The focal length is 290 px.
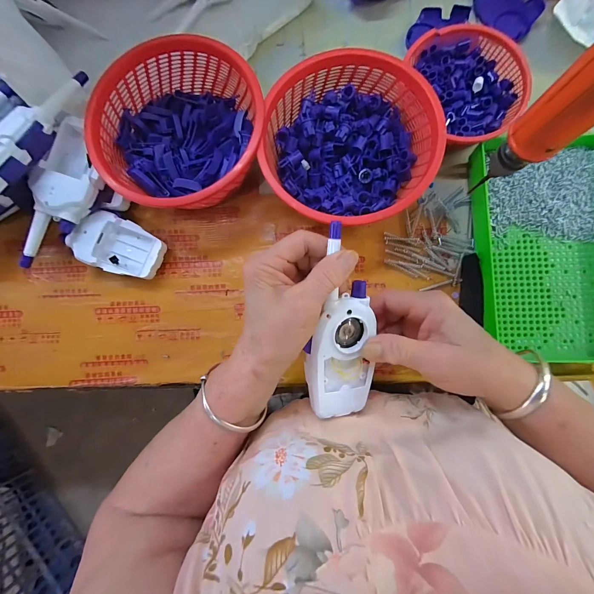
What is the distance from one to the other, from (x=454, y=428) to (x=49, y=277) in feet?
1.563

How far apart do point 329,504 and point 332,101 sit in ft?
1.212

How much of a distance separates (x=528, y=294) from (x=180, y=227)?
41.6cm

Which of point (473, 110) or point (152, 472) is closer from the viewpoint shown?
point (152, 472)

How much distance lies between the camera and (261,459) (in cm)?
21.4

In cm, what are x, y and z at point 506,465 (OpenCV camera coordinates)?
(13.5, 10.8, 18.8)

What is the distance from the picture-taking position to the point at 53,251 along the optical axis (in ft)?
1.235

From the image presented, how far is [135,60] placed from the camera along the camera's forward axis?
310 mm

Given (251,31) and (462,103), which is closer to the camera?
(462,103)

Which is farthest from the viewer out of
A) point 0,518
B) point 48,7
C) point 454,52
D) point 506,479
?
point 0,518

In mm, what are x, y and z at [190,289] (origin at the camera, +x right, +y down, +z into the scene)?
(-130, -9, 357)

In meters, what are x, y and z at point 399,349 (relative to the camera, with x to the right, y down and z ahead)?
(0.081, 0.042, 0.232)

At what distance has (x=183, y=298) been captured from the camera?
354 mm

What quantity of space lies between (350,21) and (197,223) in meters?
0.332

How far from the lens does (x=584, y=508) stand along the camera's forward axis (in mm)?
174

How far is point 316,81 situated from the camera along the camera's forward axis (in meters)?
0.318

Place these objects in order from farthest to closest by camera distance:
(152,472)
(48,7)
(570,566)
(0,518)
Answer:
(0,518), (48,7), (152,472), (570,566)

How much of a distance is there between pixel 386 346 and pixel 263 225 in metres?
0.210

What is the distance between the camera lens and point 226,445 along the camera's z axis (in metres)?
0.251

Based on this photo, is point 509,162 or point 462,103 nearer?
point 509,162

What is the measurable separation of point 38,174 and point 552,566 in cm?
49.7

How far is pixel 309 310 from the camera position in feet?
0.681

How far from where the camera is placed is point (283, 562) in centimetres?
15.7
